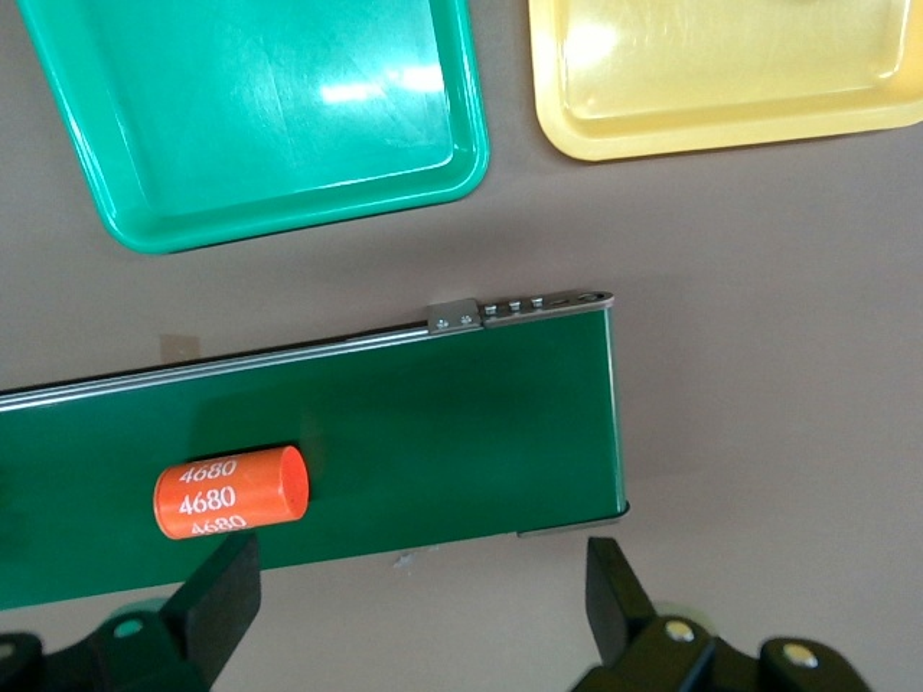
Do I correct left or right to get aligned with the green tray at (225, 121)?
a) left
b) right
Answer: a) left
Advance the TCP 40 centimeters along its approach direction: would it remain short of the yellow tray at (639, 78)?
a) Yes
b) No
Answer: b) No
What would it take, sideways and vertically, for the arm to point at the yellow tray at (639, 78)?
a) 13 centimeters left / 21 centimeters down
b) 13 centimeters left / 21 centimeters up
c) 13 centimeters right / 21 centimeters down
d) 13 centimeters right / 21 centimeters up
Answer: d) 13 centimeters right / 21 centimeters up
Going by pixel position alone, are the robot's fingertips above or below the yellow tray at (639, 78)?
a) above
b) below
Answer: b) below
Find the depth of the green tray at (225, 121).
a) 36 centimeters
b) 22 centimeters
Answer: a) 36 centimeters
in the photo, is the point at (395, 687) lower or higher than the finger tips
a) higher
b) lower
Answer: b) lower
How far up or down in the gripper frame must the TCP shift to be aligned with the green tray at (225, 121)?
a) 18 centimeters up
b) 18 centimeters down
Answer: a) 18 centimeters up
